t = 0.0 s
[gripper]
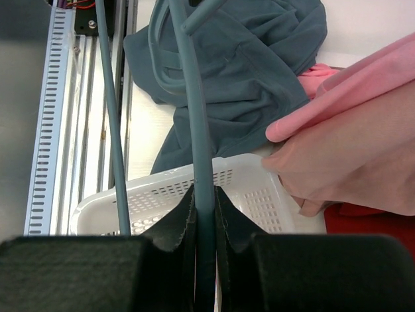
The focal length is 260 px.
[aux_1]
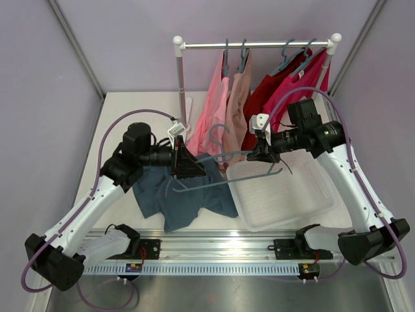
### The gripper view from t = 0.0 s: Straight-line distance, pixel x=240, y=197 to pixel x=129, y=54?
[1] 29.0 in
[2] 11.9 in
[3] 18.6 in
2

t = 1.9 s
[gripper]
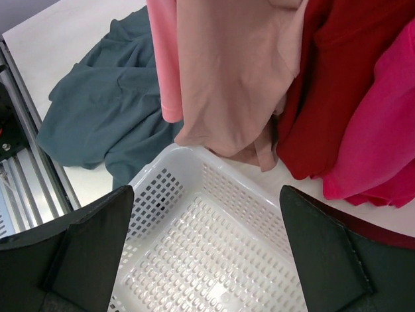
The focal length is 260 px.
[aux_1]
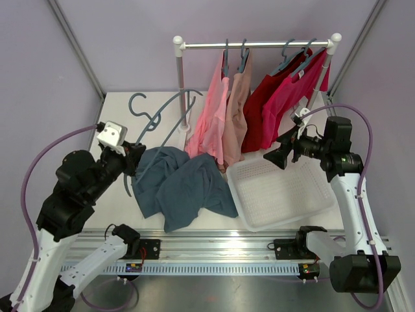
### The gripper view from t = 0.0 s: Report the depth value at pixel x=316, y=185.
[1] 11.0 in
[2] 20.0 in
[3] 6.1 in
1

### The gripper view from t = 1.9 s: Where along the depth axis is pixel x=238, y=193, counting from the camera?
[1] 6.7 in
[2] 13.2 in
2

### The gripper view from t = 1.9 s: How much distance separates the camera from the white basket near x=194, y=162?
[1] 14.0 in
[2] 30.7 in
1

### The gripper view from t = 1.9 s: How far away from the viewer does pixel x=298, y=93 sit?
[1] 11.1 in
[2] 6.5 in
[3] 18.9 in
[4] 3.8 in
1

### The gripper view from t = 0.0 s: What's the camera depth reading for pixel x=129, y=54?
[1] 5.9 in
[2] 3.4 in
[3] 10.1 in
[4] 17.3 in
4

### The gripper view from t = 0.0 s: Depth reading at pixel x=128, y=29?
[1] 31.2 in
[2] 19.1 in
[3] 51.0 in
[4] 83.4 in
2

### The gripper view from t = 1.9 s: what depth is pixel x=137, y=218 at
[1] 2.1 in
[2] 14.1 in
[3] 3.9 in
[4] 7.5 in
2

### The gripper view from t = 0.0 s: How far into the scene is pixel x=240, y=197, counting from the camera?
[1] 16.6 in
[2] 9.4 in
1

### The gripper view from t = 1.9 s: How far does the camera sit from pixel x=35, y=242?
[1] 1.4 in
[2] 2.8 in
2

